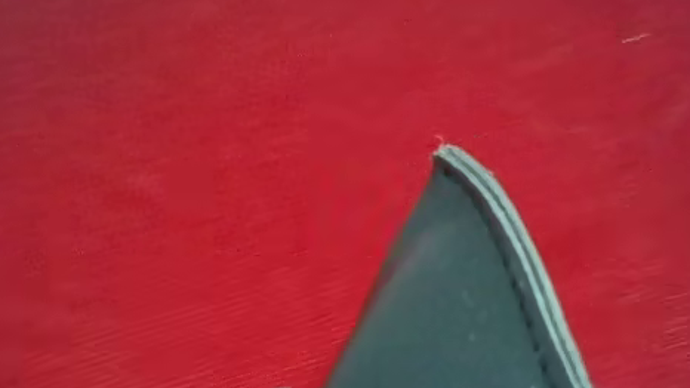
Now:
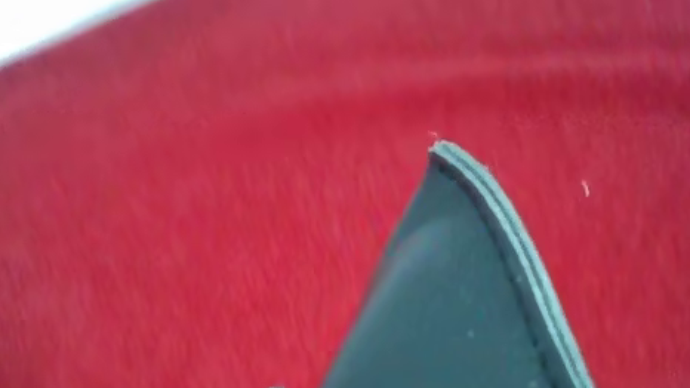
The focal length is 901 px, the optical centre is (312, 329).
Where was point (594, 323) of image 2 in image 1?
[650, 117]
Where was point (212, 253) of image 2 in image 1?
[354, 4]
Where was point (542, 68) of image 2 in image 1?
out of view
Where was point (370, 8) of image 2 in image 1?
out of view
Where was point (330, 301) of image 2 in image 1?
[441, 58]
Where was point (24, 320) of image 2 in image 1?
[197, 21]
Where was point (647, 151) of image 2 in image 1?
out of view
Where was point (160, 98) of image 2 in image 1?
out of view
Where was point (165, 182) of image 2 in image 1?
out of view
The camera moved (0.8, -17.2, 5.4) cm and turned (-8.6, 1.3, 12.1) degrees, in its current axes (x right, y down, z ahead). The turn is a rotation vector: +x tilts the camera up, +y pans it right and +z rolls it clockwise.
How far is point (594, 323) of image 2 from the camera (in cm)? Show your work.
In image 1: (650, 117)
Lens distortion: small
With the camera's turn undone = (650, 117) rotated by (8.6, -1.3, -12.1) degrees = (576, -98)
Parallax in y = -98 − 323 = -421 px
Pixels from centre = -98 − 329 = -427 px
Depth = (focal length × move down − pixels from centre × move ahead) / parallax = (901 × (-17.2) − (-427) × 5.4) / (-421) = (-15497.2 − (-2305.8)) / (-421) = -13191.4 / (-421) = 31.3 cm
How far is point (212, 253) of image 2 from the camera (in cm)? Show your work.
In image 1: (354, 4)
Lens distortion: small
With the camera's turn undone = (354, 4) rotated by (8.6, -1.3, -12.1) degrees = (247, -157)
Parallax in y = -157 − 253 = -410 px
Pixels from centre = -157 − 329 = -486 px
Depth = (focal length × move down − pixels from centre × move ahead) / parallax = (901 × (-17.2) − (-486) × 5.4) / (-410) = (-15497.2 − (-2624.4)) / (-410) = -12872.8 / (-410) = 31.4 cm
